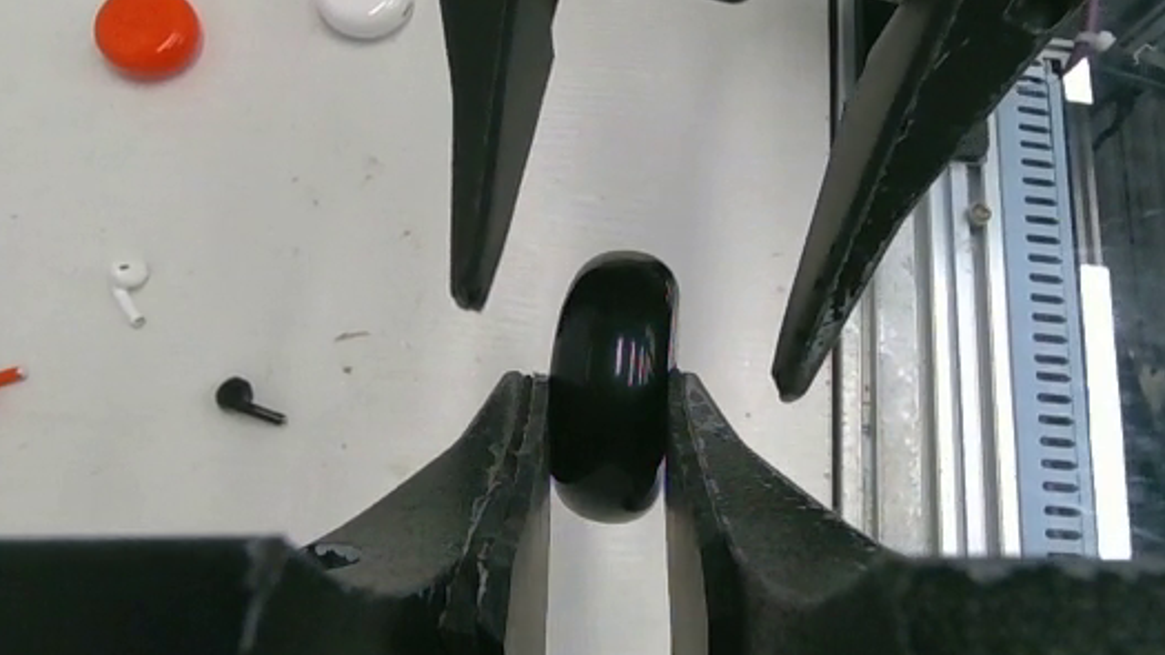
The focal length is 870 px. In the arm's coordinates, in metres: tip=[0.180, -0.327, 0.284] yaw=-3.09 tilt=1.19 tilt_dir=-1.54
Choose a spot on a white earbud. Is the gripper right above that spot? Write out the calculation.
White earbud: at (129, 274)
Going straight down, the gripper lands at: (611, 393)
Gap right in the image ≈ -0.213 m
Gap up in the image ≈ 0.100 m
Image right, in the arm's axes = (cos(yaw), sin(yaw)) = (cos(-3.09), sin(-3.09)) = (-0.999, -0.052)
Image up, in the arm's axes = (-sin(yaw), cos(yaw)) = (0.052, -0.999)
Move = gap right · image right + gap up · image up = -0.213 · (-0.999, -0.052) + 0.100 · (0.052, -0.999) = (0.218, -0.089) m
Target = tip + move = (0.180, -0.327) + (0.218, -0.089) = (0.398, -0.416) m
Length of the move = √(0.218² + (-0.089)²) = 0.235 m
Lined up (within 0.02 m)? 0.235 ≥ 0.02, so no
